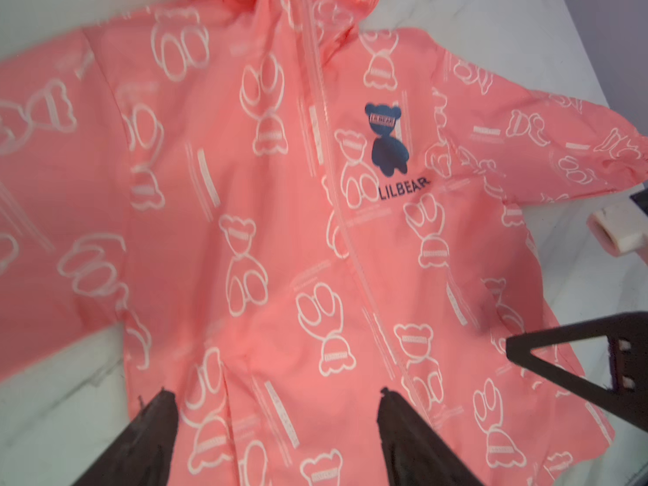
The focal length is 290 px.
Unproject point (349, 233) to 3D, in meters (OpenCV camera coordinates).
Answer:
(0.020, -0.008, 0.265)

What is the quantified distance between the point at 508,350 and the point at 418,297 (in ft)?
0.256

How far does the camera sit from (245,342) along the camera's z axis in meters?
0.207

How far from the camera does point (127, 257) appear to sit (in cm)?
18.6

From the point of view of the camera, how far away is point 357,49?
11.29 inches

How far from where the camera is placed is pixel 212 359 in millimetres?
190

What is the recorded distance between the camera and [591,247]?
419 millimetres

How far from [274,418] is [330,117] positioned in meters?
0.236

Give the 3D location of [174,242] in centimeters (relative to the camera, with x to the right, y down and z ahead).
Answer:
(-11.0, -0.1, 20.0)

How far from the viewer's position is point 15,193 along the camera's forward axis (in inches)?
6.61

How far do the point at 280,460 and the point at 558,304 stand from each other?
34.7cm

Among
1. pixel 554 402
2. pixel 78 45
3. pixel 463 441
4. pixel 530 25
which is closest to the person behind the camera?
pixel 78 45

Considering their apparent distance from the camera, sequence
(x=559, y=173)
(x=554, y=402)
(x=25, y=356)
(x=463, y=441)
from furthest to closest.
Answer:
(x=559, y=173) → (x=554, y=402) → (x=463, y=441) → (x=25, y=356)

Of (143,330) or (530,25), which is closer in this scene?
(143,330)

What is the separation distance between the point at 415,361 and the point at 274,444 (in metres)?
0.136

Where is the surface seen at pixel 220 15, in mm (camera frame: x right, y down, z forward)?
(-87, -178, 234)

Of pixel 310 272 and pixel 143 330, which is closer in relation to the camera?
pixel 143 330

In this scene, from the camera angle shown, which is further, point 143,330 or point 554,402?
point 554,402

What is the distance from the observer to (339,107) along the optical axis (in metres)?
0.280

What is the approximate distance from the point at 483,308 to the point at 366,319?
132 mm

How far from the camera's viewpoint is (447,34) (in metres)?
0.398

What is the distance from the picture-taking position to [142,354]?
16.9 cm

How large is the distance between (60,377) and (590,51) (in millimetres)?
826
